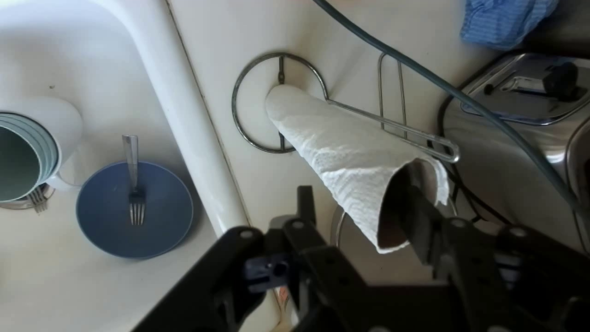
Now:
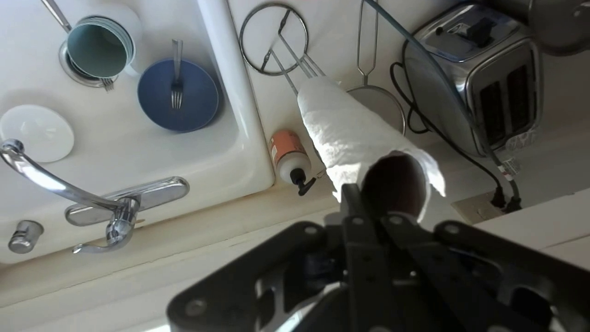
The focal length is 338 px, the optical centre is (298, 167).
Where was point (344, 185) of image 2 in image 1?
moved
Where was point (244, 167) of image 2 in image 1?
hidden
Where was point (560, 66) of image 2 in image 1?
out of view
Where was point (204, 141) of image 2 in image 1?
[175, 269]
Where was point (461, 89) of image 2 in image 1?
[556, 161]
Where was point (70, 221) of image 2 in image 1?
out of view
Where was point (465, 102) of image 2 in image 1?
[565, 179]
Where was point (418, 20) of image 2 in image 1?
[453, 79]
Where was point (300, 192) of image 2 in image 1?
out of view
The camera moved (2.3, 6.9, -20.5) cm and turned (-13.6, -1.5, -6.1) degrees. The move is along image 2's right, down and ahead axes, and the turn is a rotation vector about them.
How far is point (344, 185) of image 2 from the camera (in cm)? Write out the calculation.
Same point in image 1: it moved, so can't triangulate
Estimated depth ≈ 16.5 cm
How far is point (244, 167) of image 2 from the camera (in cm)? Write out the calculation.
Same point in image 1: hidden, so can't triangulate
Estimated depth ≈ 74.8 cm
